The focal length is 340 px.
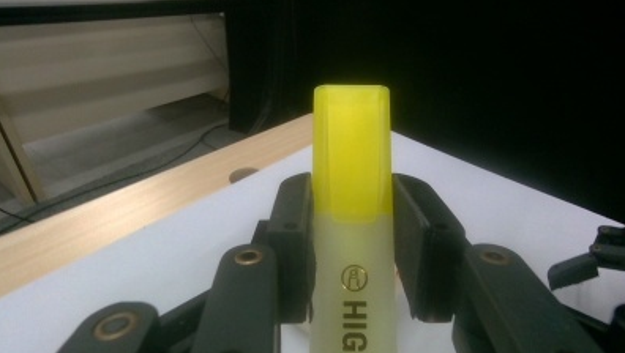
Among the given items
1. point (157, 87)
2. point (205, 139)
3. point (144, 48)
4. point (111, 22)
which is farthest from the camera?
point (205, 139)

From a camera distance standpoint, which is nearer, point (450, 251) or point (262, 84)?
point (450, 251)

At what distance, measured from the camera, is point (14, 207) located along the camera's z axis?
121.9 cm

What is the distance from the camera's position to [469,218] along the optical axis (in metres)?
0.402

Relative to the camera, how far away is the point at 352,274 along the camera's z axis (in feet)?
0.286

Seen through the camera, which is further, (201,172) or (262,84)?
(262,84)

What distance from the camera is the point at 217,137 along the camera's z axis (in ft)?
5.835

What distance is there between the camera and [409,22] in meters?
0.832

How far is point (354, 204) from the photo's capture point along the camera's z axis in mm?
91

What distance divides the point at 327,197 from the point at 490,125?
743 millimetres

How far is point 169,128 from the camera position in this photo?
181.0cm

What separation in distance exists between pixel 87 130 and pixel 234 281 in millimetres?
1997

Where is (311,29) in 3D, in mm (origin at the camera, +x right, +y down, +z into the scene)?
(-2, -508, 1180)

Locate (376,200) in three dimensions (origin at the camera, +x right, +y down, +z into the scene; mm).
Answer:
(17, 7, 92)

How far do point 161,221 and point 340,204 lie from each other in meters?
0.303

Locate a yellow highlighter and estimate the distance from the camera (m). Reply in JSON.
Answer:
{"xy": [351, 229], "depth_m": 0.090}

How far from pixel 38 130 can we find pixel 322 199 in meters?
1.461

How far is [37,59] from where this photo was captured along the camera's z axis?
3.658ft
